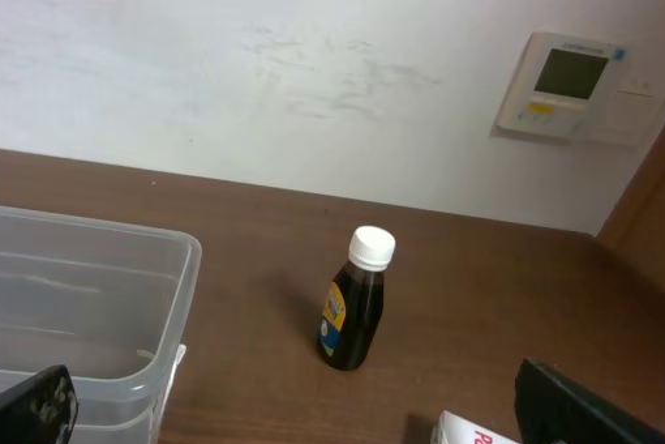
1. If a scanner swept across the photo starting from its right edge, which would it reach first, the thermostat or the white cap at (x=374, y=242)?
The thermostat
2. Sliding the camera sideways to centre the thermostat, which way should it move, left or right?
Right
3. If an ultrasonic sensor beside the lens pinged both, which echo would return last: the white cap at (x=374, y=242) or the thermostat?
The thermostat
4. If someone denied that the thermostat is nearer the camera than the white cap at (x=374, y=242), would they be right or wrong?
Right
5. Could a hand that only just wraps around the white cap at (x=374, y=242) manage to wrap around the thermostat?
No
